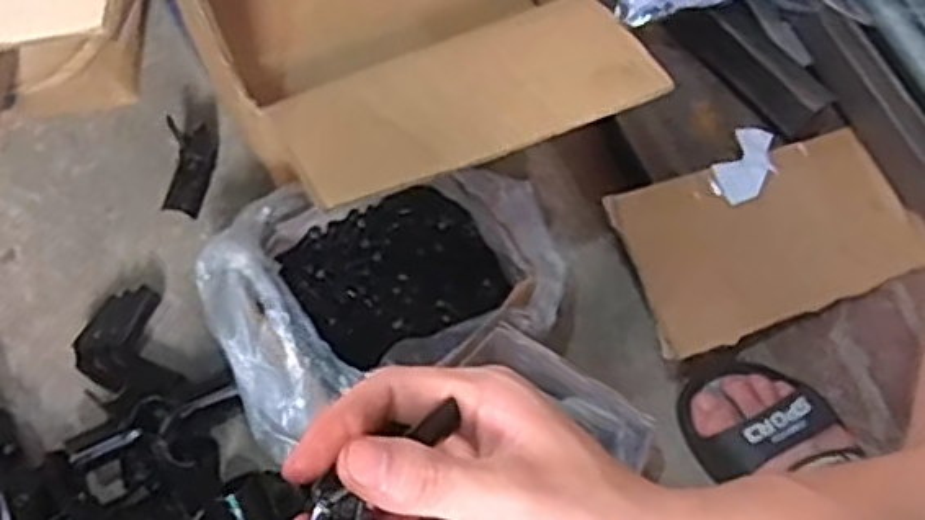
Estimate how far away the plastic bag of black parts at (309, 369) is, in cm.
74.5
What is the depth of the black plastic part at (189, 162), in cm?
81.0
